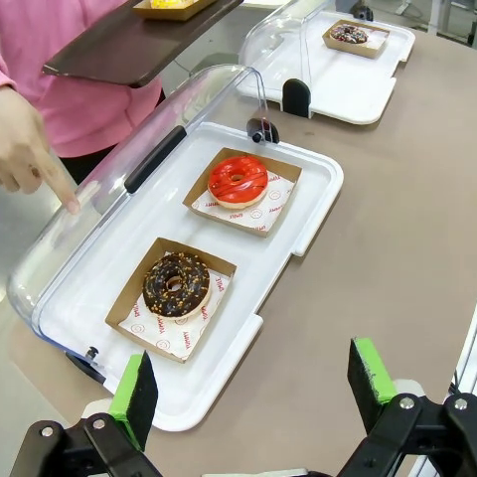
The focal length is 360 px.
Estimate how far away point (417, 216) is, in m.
0.50
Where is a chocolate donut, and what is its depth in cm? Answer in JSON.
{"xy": [176, 287], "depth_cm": 45.9}
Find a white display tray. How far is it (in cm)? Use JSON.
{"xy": [73, 308], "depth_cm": 49.6}
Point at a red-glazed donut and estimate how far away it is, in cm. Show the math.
Location: (238, 181)
Opposite edges: (209, 181), (267, 181)
Size in the image = 267 - 209 = 58 px
Physical size ≈ 8.8 cm
Distance from the camera = focal length · physical size / size in the image = 360 · 8.8 / 58 = 54.6 cm
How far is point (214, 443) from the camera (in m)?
0.38
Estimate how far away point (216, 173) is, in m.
0.54
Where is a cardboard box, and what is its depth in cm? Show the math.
Location: (286, 171)
Opposite edges: (201, 175), (286, 203)
Size in the image = √((286 - 201)² + (203 - 175)²) = 89 px
Physical size ≈ 14.1 cm
Distance from the camera = focal length · physical size / size in the image = 360 · 14.1 / 89 = 57.0 cm
